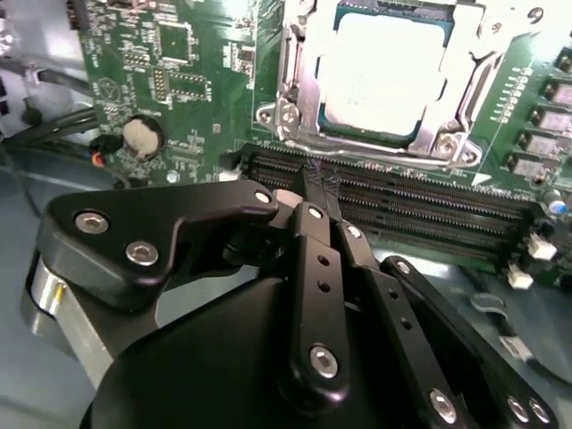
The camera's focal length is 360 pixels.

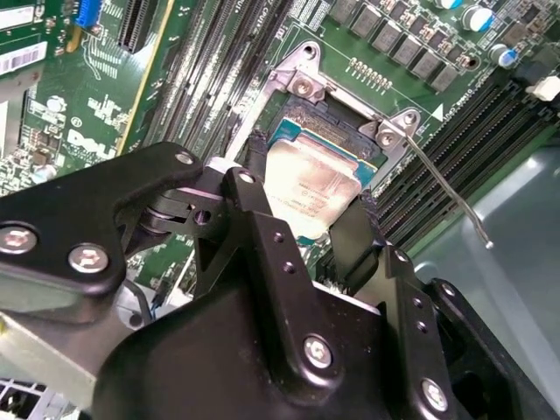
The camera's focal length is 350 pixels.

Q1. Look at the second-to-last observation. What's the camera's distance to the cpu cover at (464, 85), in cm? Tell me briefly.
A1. Maybe 13.6 cm.

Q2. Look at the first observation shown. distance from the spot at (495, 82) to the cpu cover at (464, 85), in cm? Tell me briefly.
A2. approx 1.3 cm

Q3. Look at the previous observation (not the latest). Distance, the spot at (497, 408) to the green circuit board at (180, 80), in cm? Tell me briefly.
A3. The distance is about 17.1 cm.

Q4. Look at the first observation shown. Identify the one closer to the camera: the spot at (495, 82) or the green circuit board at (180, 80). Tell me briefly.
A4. That's the spot at (495, 82).

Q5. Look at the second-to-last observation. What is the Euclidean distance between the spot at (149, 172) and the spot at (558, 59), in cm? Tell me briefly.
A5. My estimate is 19.9 cm.

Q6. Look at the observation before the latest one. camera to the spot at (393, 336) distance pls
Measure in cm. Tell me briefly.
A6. Roughly 7.7 cm from the viewpoint.

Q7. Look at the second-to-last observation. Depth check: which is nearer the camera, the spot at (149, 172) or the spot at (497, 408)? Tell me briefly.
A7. The spot at (497, 408), by the look of it.

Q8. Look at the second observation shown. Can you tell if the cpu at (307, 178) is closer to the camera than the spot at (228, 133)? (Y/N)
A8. Y.

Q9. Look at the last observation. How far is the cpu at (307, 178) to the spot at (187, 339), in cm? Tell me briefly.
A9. approx 9.6 cm

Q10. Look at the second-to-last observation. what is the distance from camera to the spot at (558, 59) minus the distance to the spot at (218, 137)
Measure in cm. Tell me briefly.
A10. Depth difference is -5.4 cm.

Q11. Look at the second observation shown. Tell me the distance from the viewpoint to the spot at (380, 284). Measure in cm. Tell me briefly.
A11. Approximately 10.5 cm.

